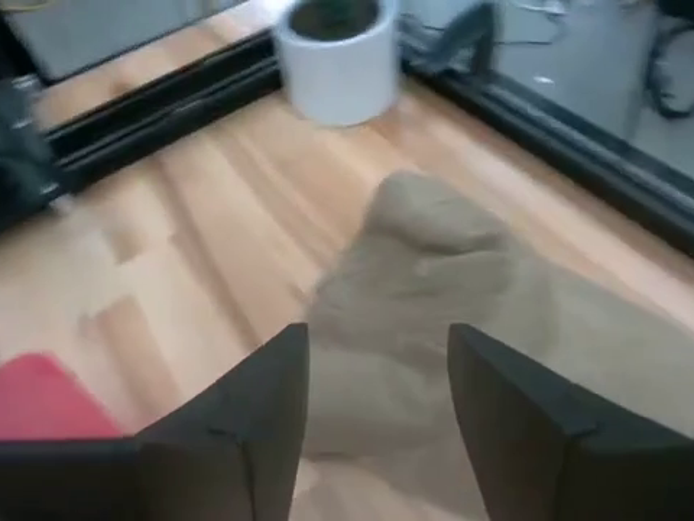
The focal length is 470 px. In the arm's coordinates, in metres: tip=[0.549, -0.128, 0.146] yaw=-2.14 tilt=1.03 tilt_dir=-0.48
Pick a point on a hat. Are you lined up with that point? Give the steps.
Hat: at (460, 295)
Where the gripper would land if lowered vertically: (405, 492)
Error right in the picture ≈ 0.036 m
Error up in the picture ≈ 0.083 m
Picture right, in the arm's axes = (cos(yaw), sin(yaw)) = (cos(-2.14), sin(-2.14)) = (-0.539, -0.842)
Picture up, in the arm's axes = (-sin(yaw), cos(yaw)) = (0.842, -0.539)
Move = error right · picture right + error up · picture up = 0.036 · (-0.539, -0.842) + 0.083 · (0.842, -0.539) = (0.050, -0.075) m
New position = tip + move = (0.549, -0.128) + (0.050, -0.075) = (0.599, -0.203) m
Length of the move = √(0.050² + (-0.075)²) = 0.090 m
Lined up (within 0.02 m)? 0.090 ≥ 0.02, so no
